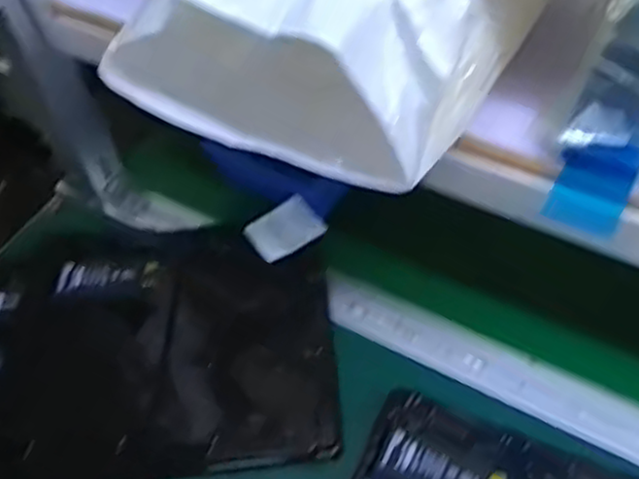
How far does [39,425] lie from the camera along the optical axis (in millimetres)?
602

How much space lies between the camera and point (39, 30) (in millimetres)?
601

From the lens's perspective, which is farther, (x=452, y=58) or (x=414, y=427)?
(x=414, y=427)

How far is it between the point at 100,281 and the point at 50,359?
0.08 meters

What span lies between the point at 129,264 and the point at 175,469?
0.649 ft

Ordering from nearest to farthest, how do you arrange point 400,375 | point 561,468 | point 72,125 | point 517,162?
point 517,162
point 561,468
point 400,375
point 72,125

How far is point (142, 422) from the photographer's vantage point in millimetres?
590

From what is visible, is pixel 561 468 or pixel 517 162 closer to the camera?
pixel 517 162

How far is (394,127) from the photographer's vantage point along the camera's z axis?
39.3 centimetres

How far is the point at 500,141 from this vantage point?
463 mm

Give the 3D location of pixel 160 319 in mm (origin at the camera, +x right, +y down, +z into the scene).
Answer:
(-142, 72, 652)

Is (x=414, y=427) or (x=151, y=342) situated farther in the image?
(x=151, y=342)

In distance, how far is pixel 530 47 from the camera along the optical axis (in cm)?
47.8

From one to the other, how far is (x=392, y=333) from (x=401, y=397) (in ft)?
0.28

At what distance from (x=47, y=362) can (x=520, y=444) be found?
1.315 ft

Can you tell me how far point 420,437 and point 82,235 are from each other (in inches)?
14.51

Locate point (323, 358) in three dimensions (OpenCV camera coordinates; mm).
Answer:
(4, 99, 605)

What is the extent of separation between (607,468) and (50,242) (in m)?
0.53

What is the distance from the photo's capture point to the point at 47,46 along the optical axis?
613mm

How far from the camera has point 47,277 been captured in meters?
0.68

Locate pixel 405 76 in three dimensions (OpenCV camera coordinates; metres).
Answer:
(0.046, -0.087, 0.390)

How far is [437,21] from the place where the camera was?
1.251 ft

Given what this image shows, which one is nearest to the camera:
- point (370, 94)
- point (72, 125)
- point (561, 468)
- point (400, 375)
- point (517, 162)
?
point (370, 94)
